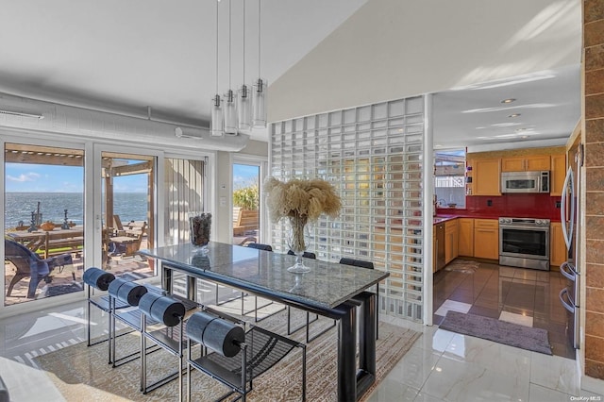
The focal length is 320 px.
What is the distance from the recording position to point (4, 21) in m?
2.51

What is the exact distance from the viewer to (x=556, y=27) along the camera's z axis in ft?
8.28

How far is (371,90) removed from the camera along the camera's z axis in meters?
3.55

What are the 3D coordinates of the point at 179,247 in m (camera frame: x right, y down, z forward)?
(-1.19, 0.46, 3.14)

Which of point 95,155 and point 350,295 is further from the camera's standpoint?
point 95,155

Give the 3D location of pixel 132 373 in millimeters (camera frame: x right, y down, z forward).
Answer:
(-1284, 1306, 2438)

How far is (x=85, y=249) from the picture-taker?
13.4 feet

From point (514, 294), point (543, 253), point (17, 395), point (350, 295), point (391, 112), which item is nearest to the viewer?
point (350, 295)

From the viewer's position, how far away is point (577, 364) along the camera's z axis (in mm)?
2531

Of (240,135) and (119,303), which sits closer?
(119,303)

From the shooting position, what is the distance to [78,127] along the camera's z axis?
3221 mm

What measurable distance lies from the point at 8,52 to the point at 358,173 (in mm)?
3447

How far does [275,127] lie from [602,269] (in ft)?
12.3

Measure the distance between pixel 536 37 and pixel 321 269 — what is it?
2549 mm

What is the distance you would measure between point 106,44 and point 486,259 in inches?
265

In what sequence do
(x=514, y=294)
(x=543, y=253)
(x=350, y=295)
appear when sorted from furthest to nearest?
(x=543, y=253) > (x=514, y=294) > (x=350, y=295)

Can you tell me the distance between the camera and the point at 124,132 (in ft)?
11.7

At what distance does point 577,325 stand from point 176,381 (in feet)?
10.9

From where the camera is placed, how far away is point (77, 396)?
2154 millimetres

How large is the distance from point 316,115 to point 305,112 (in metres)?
0.15

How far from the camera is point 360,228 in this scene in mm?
3795

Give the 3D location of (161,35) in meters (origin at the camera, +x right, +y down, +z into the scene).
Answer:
(-1.35, -1.59, 3.09)

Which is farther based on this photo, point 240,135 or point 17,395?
point 240,135
